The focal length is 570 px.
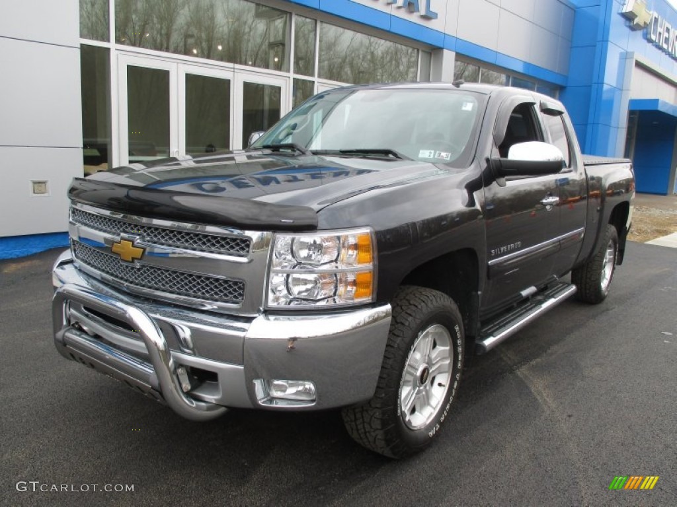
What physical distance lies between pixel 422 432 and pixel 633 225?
13141 millimetres

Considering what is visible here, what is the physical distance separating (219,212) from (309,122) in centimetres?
205

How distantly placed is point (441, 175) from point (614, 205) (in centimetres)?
333

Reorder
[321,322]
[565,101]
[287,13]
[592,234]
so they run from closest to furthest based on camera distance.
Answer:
[321,322]
[592,234]
[287,13]
[565,101]

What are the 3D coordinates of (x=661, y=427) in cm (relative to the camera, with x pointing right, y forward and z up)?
(192, 338, -104)

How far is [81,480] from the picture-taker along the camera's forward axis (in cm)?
263

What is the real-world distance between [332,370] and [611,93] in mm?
21016

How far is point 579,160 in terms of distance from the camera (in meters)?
4.82

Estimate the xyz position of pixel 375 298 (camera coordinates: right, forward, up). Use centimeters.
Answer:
(15, 239, -19)

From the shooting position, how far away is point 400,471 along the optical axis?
2785 millimetres

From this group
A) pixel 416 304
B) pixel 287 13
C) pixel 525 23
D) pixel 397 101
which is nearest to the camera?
pixel 416 304

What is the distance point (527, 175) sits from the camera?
3.70 metres

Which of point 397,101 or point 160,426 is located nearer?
point 160,426

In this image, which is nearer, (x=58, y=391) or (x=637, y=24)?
(x=58, y=391)

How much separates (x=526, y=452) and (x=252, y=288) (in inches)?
70.3

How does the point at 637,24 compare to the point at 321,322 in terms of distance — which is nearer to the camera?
the point at 321,322

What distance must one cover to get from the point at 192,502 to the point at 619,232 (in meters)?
5.50

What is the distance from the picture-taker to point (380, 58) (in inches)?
503

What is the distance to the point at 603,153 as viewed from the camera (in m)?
20.2

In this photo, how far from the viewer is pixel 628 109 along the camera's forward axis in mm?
21547

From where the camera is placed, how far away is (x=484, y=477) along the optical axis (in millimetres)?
2764

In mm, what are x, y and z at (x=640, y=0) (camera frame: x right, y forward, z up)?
(10867, 20469, 9129)

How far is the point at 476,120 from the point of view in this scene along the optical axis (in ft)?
11.6
